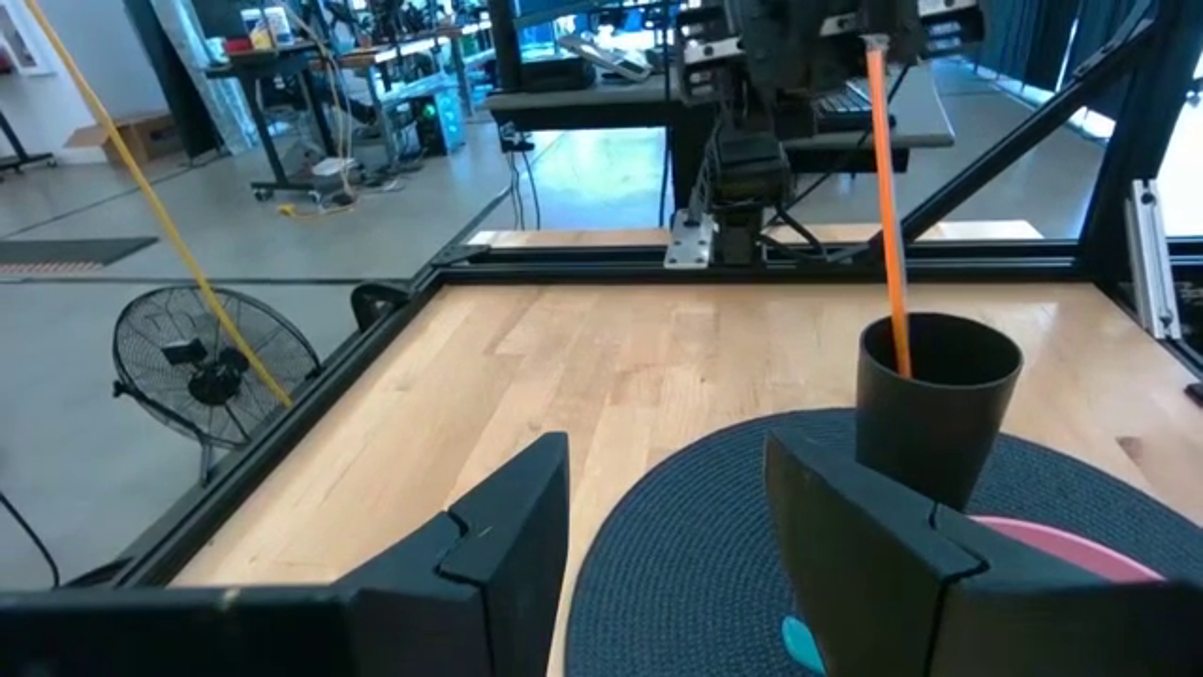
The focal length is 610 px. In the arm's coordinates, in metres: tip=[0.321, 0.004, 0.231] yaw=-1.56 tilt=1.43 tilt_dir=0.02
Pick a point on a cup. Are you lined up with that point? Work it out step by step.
Cup: at (929, 416)
Spot straight below the gripper: below the image
Gap right in the image ≈ 0.141 m
Gap up in the image ≈ 0.158 m
Image right, in the arm's axes = (cos(yaw), sin(yaw)) = (cos(-1.56), sin(-1.56)) = (0.011, -1.000)
Image up, in the arm's axes = (-sin(yaw), cos(yaw)) = (1.000, 0.011)
Move = gap right · image right + gap up · image up = 0.141 · (0.011, -1.000) + 0.158 · (1.000, 0.011) = (0.160, -0.139) m
New position = tip + move = (0.321, 0.004) + (0.160, -0.139) = (0.481, -0.135) m
Distance to move = √(0.160² + (-0.139)²) = 0.212 m
Lined up (within 0.02 m)? 0.212 ≥ 0.02, so no
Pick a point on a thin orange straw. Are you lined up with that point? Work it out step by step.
Thin orange straw: at (874, 83)
Spot straight below the gripper: below the image
Gap right in the image ≈ 0.134 m
Gap up in the image ≈ 0.260 m
Image right, in the arm's axes = (cos(yaw), sin(yaw)) = (cos(-1.56), sin(-1.56)) = (0.011, -1.000)
Image up, in the arm's axes = (-sin(yaw), cos(yaw)) = (1.000, 0.011)
Move = gap right · image right + gap up · image up = 0.134 · (0.011, -1.000) + 0.260 · (1.000, 0.011) = (0.261, -0.131) m
New position = tip + move = (0.321, 0.004) + (0.261, -0.131) = (0.582, -0.127) m
Distance to move = √(0.261² + (-0.131)²) = 0.292 m
Lined up (within 0.02 m)? 0.292 ≥ 0.02, so no
